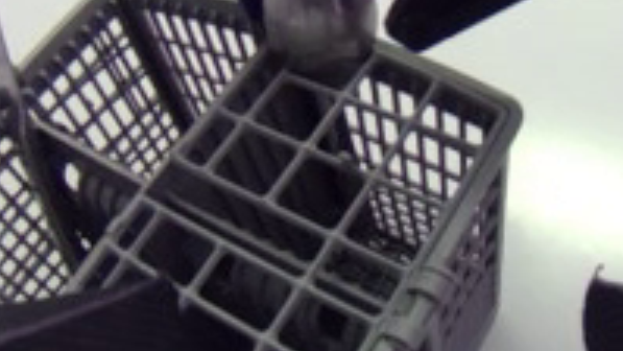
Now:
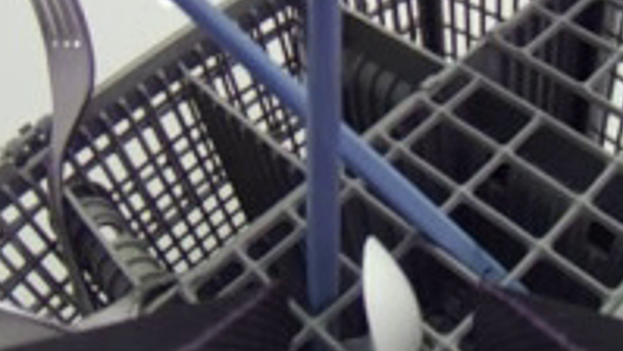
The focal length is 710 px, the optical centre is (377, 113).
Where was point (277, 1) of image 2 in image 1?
out of view
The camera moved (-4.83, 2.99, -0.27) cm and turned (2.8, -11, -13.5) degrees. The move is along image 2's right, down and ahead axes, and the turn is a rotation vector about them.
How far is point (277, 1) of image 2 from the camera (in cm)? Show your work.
Same point in image 1: out of view, so can't triangulate
Estimated depth ~ 22.2 cm
